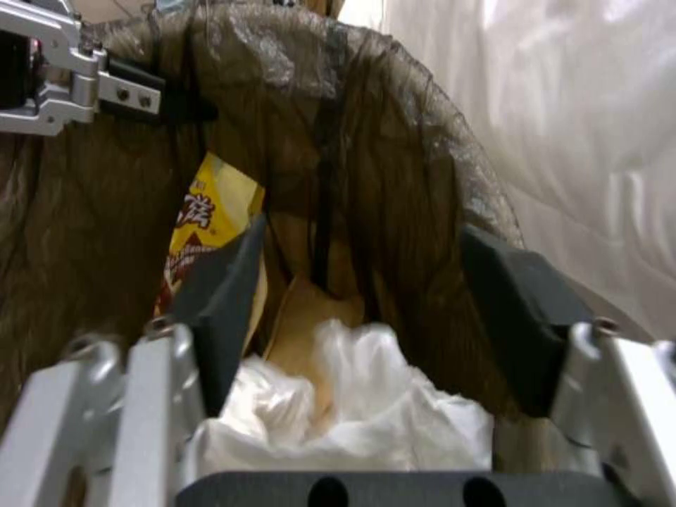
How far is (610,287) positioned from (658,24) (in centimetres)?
13.7

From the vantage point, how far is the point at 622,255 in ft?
0.795

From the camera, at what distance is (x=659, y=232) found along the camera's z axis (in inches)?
8.63

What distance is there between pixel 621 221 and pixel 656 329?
59mm

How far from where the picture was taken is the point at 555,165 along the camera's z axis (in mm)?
284

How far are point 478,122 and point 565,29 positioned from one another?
103 mm

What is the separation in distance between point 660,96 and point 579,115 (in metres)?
0.050

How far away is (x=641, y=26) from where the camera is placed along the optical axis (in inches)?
9.25

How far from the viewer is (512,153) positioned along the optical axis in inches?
12.84

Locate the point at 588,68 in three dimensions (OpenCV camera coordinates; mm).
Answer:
(194, -109, 264)

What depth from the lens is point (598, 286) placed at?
267mm

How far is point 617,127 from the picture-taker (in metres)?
0.242

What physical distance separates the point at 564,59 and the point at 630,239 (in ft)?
0.410

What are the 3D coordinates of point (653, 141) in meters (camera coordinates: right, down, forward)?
(0.206, -0.056, 0.223)

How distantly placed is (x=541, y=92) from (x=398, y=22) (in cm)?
32.2

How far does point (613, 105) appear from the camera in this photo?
0.804ft

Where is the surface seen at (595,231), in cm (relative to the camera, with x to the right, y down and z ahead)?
(19.5, -1.4, 25.9)

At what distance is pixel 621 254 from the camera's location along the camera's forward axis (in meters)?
0.243
